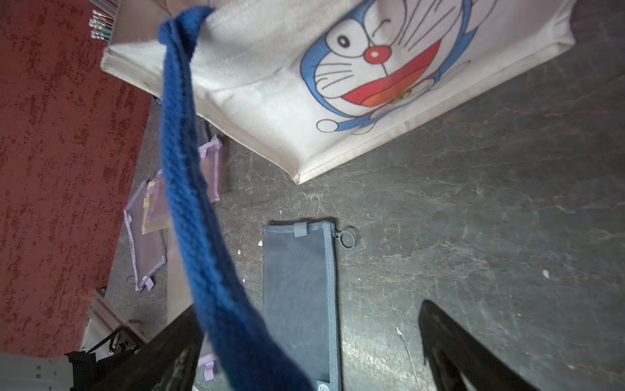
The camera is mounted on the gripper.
Question: What distance is there between the spot at [253, 44] and the spot at [366, 32]? (Unit: millimeters) Just the number.
Answer: 65

Question: Please tell me the depth of the spot at [358, 21] as seen from the camera. (Unit: millimeters) Just the number.
Answer: 119

Question: How far back from the lens is the spot at [366, 32]? (Unit: millimeters) Just the number.
Answer: 126

Question: Does the camera see the spot at [407, 314] at a greater distance than the spot at [253, 44]? Reply YES or NO.
Answer: YES

